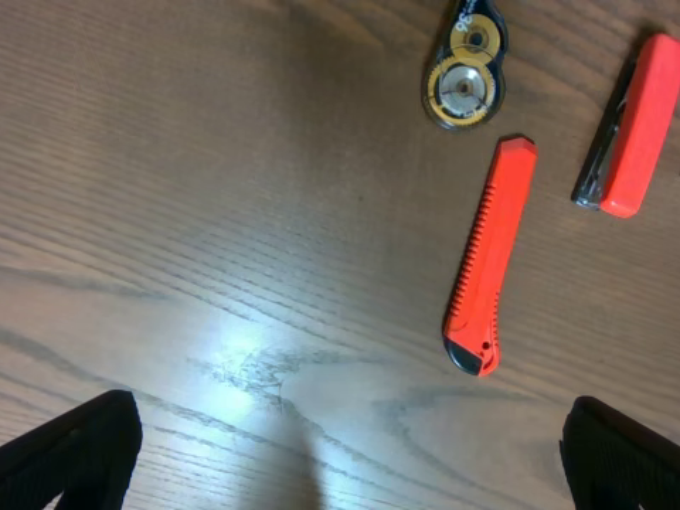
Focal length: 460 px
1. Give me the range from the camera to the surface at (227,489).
30.7 cm
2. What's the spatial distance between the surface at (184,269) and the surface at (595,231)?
26.0 cm
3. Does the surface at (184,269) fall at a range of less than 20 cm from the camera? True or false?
false
